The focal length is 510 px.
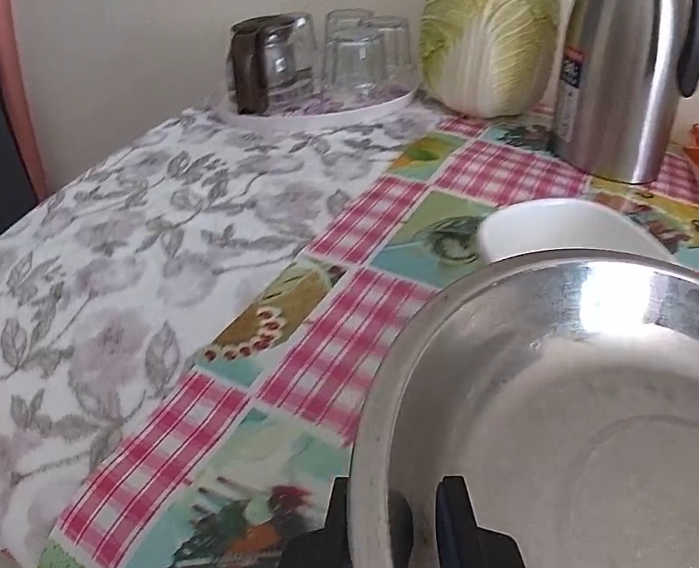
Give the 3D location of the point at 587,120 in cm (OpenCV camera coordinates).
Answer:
(22.0, -16.3, 43.4)

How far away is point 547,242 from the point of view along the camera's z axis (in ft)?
0.999

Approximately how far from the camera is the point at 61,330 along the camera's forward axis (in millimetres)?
326

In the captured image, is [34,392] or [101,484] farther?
[34,392]

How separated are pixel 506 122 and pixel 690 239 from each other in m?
0.254

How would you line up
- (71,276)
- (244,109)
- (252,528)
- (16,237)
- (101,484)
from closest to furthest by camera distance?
(252,528)
(101,484)
(71,276)
(16,237)
(244,109)

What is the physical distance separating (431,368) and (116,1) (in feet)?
3.554

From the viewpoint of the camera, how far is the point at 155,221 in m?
0.420

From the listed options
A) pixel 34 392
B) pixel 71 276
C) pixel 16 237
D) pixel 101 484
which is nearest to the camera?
pixel 101 484

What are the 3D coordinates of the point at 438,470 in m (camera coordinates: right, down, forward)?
(0.024, 0.051, 0.132)

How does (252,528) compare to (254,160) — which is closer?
(252,528)

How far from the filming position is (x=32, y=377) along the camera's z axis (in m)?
0.293

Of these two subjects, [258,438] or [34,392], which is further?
[34,392]

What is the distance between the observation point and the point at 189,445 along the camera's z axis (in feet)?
0.815

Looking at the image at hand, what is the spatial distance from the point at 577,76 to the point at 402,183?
201mm

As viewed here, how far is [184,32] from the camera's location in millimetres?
843

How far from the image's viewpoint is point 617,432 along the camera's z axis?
0.488 ft

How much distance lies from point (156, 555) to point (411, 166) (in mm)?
373

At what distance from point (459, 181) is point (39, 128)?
134.4cm

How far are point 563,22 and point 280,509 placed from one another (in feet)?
1.797

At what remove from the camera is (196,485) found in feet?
0.753

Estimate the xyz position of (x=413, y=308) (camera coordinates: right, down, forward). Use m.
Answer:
(0.040, 0.015, 0.317)

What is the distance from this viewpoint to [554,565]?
11.8 cm
